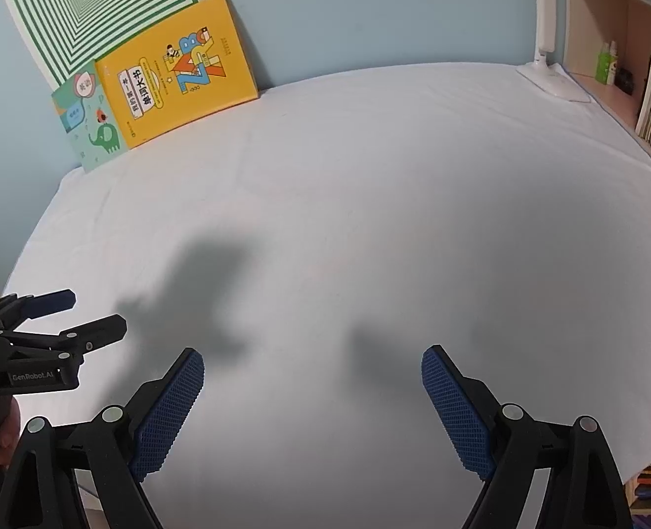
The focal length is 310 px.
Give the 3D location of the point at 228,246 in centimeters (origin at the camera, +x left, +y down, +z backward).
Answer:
(9.8, -1.8, -29.4)

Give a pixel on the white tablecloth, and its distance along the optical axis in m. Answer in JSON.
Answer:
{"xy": [358, 196], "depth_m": 0.296}

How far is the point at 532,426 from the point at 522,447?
10 mm

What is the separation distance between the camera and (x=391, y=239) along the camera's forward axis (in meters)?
0.257

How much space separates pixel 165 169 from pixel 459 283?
0.460m

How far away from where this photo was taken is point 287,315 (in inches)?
9.27

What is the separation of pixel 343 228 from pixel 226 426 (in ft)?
0.637

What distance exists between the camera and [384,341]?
0.207 m

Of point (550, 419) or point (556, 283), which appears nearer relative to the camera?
point (550, 419)

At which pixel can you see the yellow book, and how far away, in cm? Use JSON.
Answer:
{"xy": [180, 77], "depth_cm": 46.6}

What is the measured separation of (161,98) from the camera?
1.607 ft

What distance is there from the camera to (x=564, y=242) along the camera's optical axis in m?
0.214

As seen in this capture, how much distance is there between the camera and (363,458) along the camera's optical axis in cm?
16.3

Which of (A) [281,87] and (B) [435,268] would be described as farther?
(A) [281,87]

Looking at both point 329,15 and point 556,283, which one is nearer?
point 556,283

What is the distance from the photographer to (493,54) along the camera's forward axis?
0.435 metres

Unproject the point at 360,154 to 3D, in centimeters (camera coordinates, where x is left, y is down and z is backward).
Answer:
(-4.1, -12.7, -33.5)

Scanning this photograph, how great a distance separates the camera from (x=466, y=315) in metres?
0.204
